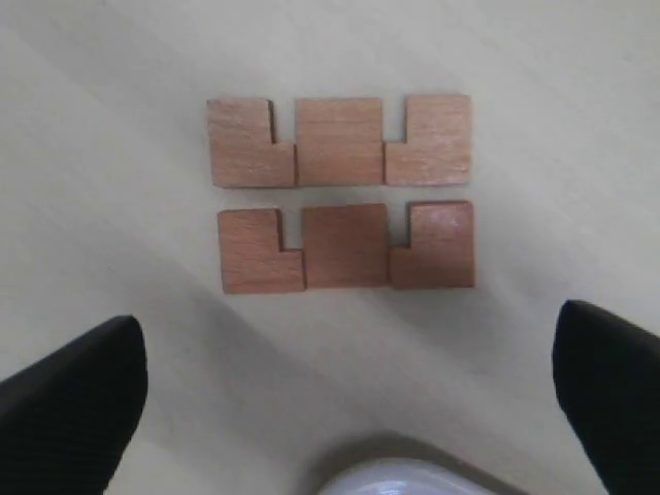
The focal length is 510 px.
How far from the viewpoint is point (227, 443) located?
16.7cm

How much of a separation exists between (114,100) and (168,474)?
121mm

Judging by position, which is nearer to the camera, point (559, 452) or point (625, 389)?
point (625, 389)

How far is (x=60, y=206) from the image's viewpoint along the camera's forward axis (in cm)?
15.8

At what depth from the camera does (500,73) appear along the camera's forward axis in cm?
14.6

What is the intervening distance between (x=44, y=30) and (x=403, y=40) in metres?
0.105

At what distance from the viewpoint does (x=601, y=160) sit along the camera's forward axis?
14.8cm

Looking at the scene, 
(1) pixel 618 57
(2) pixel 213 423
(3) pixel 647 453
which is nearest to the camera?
(3) pixel 647 453

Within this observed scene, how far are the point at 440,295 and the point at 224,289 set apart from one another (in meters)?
0.066

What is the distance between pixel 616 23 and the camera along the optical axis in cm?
14.3

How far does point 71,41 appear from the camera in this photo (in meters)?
0.151

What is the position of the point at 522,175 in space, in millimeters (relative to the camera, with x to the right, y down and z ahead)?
(57, -15, 150)

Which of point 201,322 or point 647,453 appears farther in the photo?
point 201,322

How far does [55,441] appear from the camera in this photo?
0.086m

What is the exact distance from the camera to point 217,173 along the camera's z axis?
0.486 feet

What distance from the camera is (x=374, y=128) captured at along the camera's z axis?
146 millimetres

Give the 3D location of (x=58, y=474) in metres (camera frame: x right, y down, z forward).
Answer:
(-0.046, 0.042, 0.087)

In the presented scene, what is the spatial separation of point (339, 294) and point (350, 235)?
20 mm

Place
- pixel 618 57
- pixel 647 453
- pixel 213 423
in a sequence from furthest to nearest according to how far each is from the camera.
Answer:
1. pixel 213 423
2. pixel 618 57
3. pixel 647 453

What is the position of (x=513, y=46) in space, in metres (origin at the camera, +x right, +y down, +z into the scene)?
(0.052, -0.051, 0.145)

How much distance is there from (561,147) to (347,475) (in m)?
0.118

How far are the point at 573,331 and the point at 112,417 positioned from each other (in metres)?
0.099
